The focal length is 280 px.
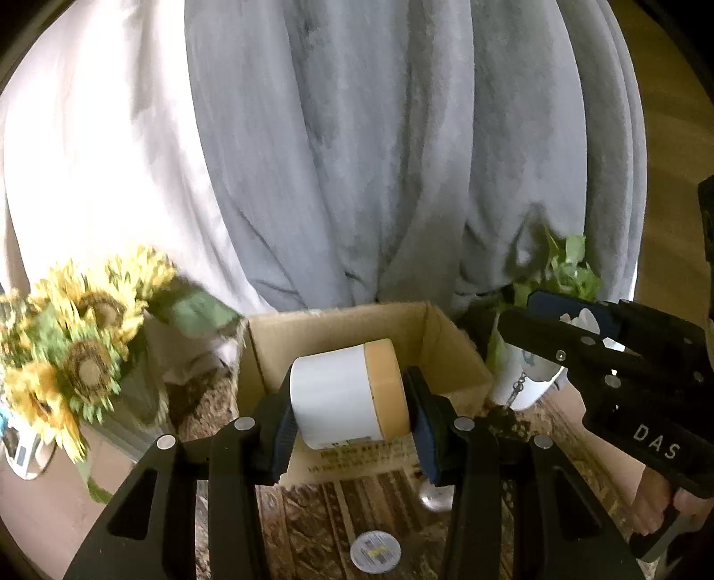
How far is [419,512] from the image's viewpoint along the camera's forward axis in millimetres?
234

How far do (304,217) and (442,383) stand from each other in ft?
0.85

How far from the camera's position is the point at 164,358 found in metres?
0.36

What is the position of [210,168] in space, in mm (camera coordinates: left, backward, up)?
(191, -298, 178)

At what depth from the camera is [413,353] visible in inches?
14.79

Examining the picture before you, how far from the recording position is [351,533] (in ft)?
0.70

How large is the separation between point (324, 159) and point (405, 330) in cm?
23.2

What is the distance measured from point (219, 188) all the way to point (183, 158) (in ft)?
0.23

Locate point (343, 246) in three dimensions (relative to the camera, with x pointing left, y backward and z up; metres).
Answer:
(0.013, -0.339, 0.071)

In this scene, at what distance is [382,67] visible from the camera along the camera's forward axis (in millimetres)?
228

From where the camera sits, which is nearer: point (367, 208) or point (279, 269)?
point (367, 208)

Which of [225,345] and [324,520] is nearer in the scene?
[324,520]

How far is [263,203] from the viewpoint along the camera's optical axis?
27.5 centimetres

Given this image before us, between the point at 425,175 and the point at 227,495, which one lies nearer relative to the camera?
the point at 227,495

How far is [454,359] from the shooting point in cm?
29.1

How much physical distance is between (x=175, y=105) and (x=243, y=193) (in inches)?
6.74

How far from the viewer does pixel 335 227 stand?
31.9 cm

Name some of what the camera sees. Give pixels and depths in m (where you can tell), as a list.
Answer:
- tan lid (388, 390): 0.083 m
- open cardboard box (440, 344): 0.324 m
- round tin (375, 548)
